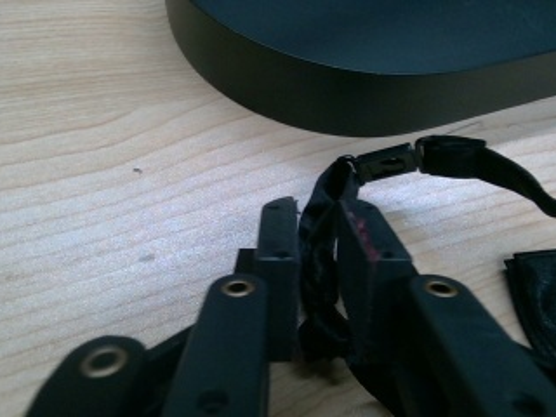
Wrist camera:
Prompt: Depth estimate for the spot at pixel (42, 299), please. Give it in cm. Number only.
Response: 10.2

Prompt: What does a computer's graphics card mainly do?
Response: It produces the images that are shown on the screen.

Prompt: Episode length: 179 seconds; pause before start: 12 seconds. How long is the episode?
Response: 179 seconds

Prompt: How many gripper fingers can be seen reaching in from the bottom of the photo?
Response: There are two gripper fingers.

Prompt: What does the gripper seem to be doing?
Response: It seems to be grasping a black fabric strap on the table.

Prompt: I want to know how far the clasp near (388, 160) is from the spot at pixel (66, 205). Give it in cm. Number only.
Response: 9.6

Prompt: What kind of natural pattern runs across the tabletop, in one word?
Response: Woodgrain

